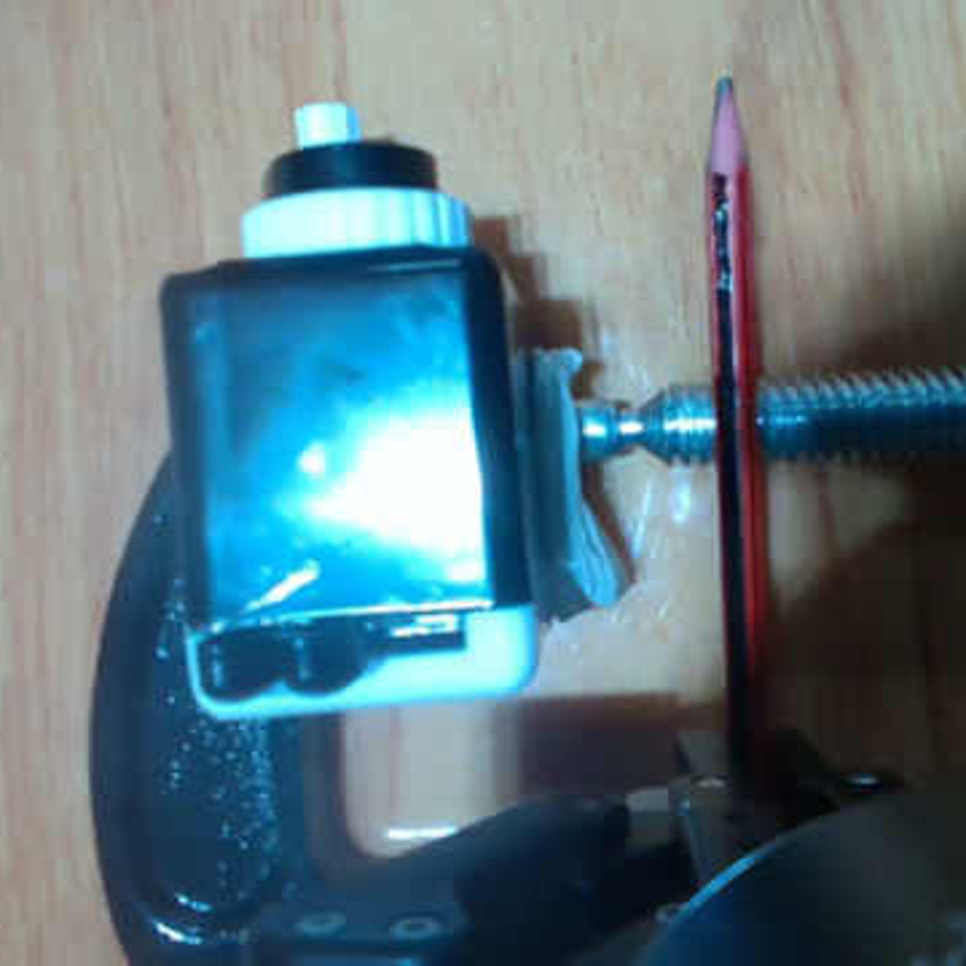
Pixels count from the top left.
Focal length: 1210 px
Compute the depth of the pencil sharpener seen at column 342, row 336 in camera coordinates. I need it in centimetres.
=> Around 15.1 centimetres.
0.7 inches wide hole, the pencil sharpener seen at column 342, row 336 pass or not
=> No.
